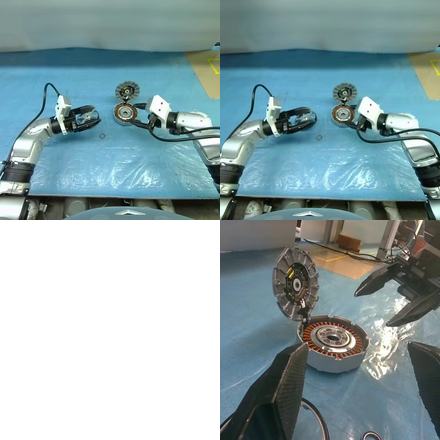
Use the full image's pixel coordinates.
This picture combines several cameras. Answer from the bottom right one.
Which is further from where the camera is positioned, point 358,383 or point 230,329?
point 230,329

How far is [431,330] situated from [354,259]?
2.071 feet

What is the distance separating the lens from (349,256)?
2.976 feet

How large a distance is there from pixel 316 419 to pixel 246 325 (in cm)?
17.6

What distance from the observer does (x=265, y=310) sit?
314 millimetres

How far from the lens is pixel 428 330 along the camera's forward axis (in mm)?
366

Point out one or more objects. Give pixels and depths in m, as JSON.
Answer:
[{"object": "lid", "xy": [295, 283], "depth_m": 0.245}]

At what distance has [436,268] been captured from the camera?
0.21m

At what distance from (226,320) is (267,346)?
0.276ft

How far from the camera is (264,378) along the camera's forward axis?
70mm

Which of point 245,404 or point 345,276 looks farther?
point 345,276

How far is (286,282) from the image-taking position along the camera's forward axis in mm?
231

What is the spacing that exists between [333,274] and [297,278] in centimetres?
35.9

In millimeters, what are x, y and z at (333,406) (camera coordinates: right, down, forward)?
(3, 76, 177)

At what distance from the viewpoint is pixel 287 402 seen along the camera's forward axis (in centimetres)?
7.1

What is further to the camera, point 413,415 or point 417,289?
point 417,289

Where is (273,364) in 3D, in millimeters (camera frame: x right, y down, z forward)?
(-24, 15, 78)

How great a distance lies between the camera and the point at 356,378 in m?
0.21
